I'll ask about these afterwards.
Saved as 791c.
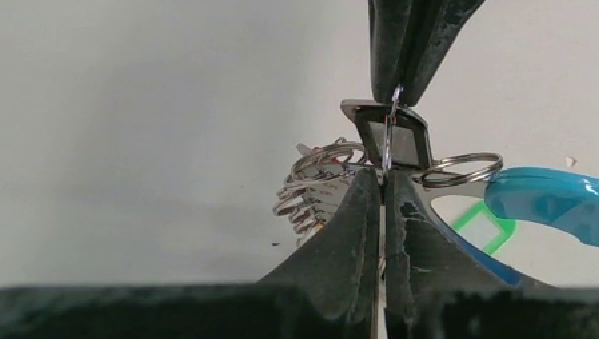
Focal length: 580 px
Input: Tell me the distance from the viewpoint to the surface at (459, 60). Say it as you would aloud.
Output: three hundred eight millimetres
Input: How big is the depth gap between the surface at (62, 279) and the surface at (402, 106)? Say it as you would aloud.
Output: one hundred eighty-two millimetres
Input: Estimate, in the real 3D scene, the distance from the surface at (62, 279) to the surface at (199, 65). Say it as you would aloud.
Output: one hundred thirty-seven millimetres
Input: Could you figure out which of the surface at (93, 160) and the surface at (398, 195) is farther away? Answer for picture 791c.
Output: the surface at (93, 160)
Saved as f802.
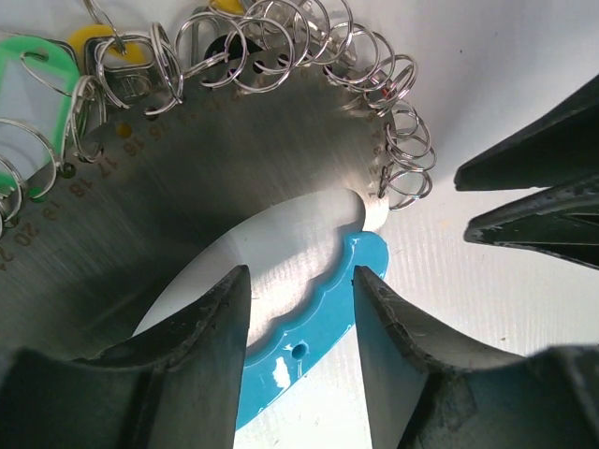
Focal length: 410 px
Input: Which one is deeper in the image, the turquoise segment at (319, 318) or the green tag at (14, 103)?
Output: the turquoise segment
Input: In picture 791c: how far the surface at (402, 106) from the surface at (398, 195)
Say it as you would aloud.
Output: thirty-five millimetres
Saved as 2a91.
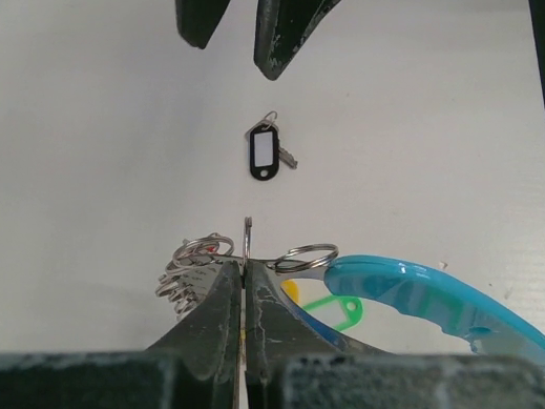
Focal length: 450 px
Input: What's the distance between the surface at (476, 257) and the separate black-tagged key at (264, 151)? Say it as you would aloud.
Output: one hundred sixty-four millimetres
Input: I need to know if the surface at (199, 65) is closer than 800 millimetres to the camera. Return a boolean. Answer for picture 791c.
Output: true
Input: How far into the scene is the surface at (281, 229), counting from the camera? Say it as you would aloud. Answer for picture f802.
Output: one hundred fifty-eight millimetres
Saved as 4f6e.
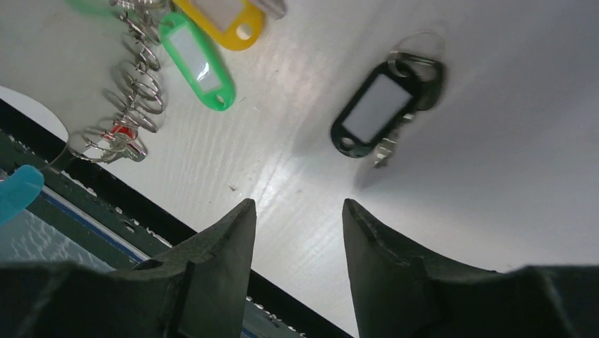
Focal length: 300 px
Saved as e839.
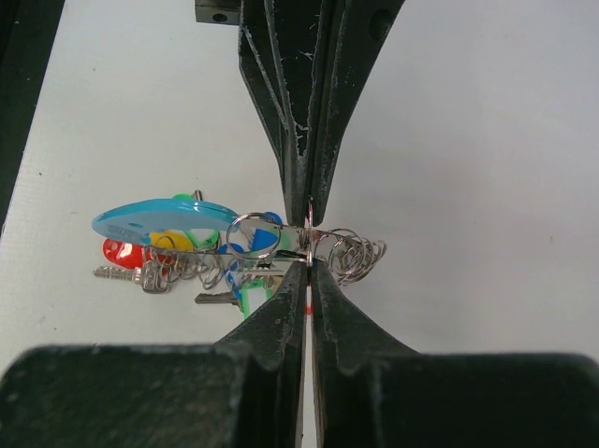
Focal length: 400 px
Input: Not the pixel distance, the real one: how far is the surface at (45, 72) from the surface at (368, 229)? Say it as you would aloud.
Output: two hundred ninety-five millimetres
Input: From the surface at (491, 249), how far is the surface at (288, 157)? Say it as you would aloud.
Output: three hundred forty-eight millimetres
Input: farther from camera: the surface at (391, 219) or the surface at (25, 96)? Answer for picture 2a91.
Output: the surface at (25, 96)
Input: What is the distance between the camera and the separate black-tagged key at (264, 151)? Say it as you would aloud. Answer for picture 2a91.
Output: three hundred forty-seven millimetres
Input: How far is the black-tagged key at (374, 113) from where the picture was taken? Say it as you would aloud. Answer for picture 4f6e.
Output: one hundred twenty-five millimetres
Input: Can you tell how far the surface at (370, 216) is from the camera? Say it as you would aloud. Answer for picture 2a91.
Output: three hundred eleven millimetres
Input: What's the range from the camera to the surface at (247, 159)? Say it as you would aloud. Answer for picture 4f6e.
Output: one hundred seventy-one millimetres
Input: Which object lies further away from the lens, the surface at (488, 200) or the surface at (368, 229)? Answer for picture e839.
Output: the surface at (488, 200)
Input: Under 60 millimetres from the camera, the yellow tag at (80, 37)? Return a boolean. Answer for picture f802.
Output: false
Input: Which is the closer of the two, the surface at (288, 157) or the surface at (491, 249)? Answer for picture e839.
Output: the surface at (288, 157)
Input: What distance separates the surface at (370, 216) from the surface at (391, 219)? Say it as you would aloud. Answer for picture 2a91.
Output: fourteen millimetres
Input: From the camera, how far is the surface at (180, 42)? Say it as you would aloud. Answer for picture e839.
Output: three hundred fifty-seven millimetres
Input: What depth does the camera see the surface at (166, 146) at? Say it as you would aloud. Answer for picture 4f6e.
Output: one hundred ninety-three millimetres
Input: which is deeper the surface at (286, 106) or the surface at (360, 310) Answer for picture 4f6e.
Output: the surface at (286, 106)
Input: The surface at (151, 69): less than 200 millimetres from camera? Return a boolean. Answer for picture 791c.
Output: false
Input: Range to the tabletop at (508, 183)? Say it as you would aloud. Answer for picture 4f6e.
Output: one hundred twenty-two millimetres
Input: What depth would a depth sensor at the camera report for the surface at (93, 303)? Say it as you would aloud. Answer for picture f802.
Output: one hundred twenty-six millimetres
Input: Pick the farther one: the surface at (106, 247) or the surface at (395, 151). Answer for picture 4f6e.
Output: the surface at (106, 247)
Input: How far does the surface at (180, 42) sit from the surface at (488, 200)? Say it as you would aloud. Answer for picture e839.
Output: three hundred fifty-four millimetres
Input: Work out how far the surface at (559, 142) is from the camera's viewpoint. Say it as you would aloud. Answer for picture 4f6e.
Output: one hundred seven millimetres
